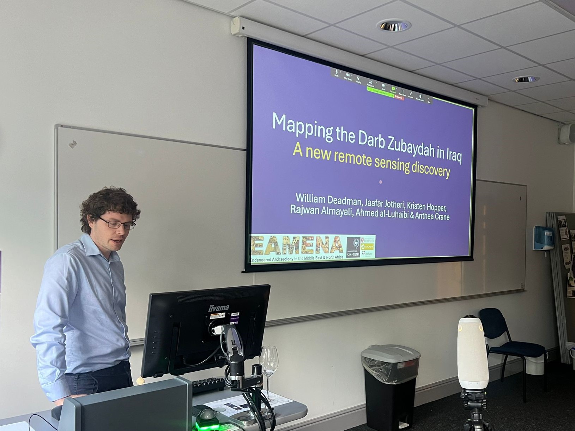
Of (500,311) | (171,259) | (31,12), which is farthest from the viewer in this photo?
(500,311)

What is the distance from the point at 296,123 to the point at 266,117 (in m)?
0.27

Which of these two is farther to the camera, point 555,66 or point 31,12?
point 555,66

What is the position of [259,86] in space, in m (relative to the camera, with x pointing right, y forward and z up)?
(-0.19, 3.35, 0.85)

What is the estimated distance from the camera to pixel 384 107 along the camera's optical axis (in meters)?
4.17

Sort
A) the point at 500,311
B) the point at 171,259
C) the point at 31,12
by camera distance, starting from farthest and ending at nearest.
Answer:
the point at 500,311 > the point at 171,259 > the point at 31,12

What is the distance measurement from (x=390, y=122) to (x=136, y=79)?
86.6 inches

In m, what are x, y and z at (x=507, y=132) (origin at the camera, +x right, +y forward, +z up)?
(2.36, 5.43, 0.89)

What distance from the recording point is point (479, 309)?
202 inches

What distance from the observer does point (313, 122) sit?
3.68 metres

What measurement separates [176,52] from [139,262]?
1.25 metres

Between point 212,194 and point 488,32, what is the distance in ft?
7.17

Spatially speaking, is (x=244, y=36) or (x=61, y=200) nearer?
(x=61, y=200)

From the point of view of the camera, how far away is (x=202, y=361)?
1940 millimetres

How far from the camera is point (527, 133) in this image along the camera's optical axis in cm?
571

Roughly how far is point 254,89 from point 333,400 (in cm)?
234

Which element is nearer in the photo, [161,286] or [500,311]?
[161,286]

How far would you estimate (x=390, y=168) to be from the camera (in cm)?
421

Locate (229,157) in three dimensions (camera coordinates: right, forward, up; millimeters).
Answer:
(-365, 3203, 365)

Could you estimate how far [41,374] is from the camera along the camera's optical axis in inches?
74.2

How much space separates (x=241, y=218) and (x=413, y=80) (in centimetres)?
213

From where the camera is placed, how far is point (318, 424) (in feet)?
12.1

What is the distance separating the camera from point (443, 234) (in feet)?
15.3
